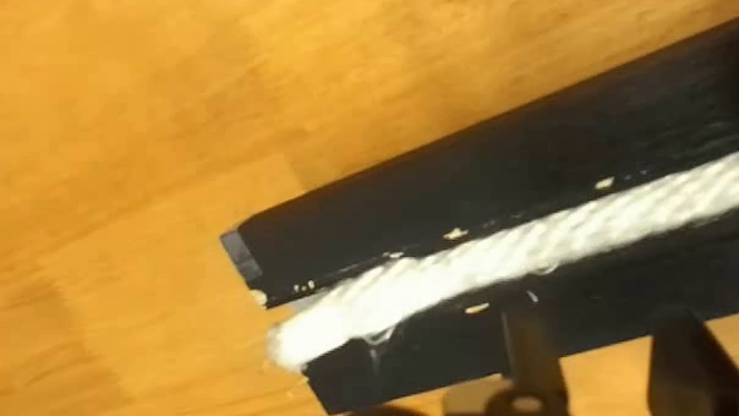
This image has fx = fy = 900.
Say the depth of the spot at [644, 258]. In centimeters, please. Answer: Somewhere near 22.2 cm.
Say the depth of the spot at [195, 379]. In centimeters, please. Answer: Somewhere near 38.5 cm.
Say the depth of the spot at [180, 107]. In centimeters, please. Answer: Somewhere near 33.2 cm.
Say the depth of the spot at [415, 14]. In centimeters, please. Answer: Somewhere near 28.3 cm.
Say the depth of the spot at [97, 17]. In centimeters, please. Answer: Somewhere near 33.2 cm.
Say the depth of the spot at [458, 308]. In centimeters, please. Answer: Somewhere near 24.8 cm.
